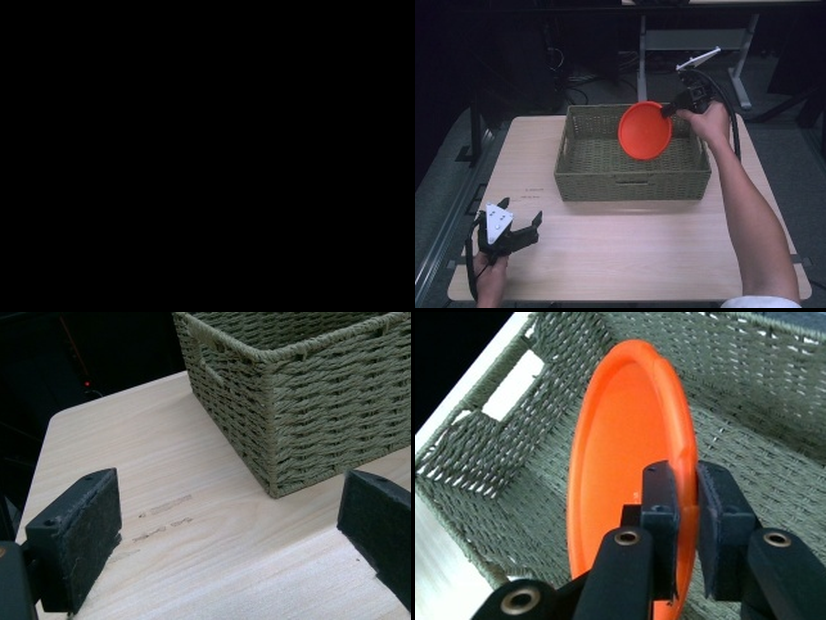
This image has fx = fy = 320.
Input: From this vantage point, how far off is the orange plate at (624, 434) (mm)? Format: JSON
Output: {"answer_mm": 206}
Input: Please compare the surface at (657, 528) and the surface at (678, 470) and say which is nearer to the camera. Format: JSON
Output: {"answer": "surface at (657, 528)"}
Input: Give me the direct distance from the orange plate at (624, 434) to the surface at (482, 405). [mm] Format: JSON
Output: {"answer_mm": 186}
Input: How far back from the lens is the surface at (489, 532) (mm)? Format: JSON
Output: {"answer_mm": 304}
Input: the depth at the surface at (482, 405) (mm)? Format: JSON
Output: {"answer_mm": 325}
Input: Please report the distance between the lens and the surface at (686, 364). [mm] Format: JSON
Output: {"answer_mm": 334}
